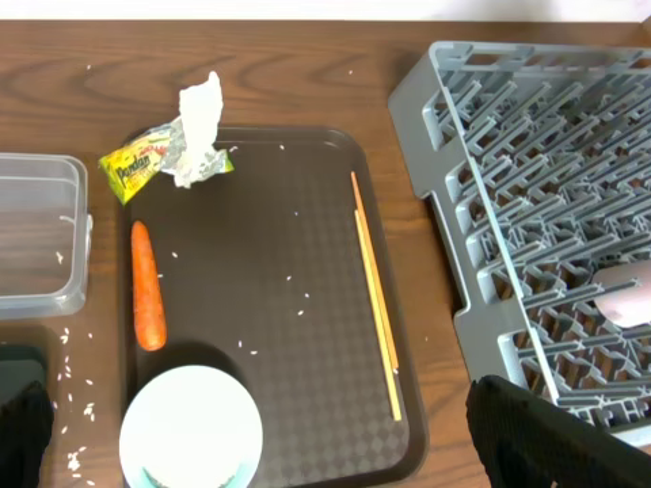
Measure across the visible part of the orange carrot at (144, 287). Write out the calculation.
Real span ≈ 13.2 cm
Opposite edges: (134, 224), (154, 350)
Span in pixels = √((154 - 134)² + (350 - 224)²) = 128 px
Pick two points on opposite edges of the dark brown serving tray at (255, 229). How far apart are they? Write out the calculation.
Real span ≈ 30.2 cm
Opposite edges: (121, 322), (395, 298)
Span in pixels = √((395 - 121)² + (322 - 298)²) = 275 px
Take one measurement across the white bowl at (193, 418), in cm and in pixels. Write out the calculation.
Real span ≈ 11.8 cm
Opposite edges: (122, 426), (261, 426)
Span in pixels = 261 - 122 = 139 px
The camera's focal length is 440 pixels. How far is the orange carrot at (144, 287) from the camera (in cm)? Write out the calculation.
Depth = focal length · real span / span in pixels = 440 · 13.2 / 128 = 45.4 cm
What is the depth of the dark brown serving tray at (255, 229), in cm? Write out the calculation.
Depth = focal length · real span / span in pixels = 440 · 30.2 / 275 = 48.3 cm
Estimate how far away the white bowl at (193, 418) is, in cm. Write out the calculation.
Depth = focal length · real span / span in pixels = 440 · 11.8 / 139 = 37.4 cm
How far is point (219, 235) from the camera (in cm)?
49.0
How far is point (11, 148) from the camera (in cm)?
48.2
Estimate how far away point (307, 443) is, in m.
0.432
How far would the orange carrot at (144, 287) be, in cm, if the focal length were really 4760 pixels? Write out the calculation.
Depth = focal length · real span / span in pixels = 4760 · 13.2 / 128 = 490.9 cm
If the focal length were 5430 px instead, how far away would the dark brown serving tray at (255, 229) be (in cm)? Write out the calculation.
Depth = focal length · real span / span in pixels = 5430 · 30.2 / 275 = 596.3 cm
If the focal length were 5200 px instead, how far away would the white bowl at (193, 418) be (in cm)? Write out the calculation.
Depth = focal length · real span / span in pixels = 5200 · 11.8 / 139 = 441.4 cm
